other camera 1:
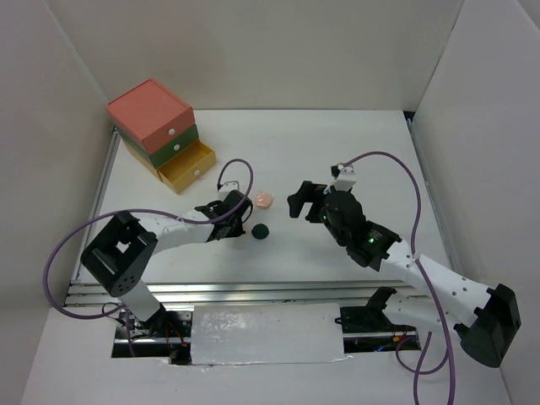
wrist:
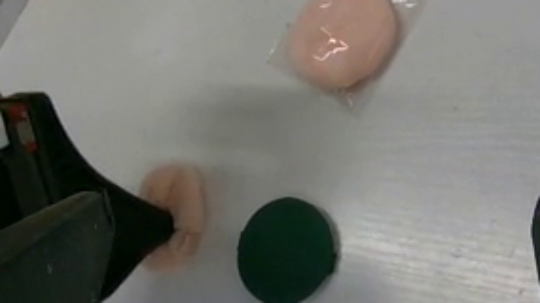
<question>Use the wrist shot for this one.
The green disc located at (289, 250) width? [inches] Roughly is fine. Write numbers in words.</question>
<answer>two inches</answer>
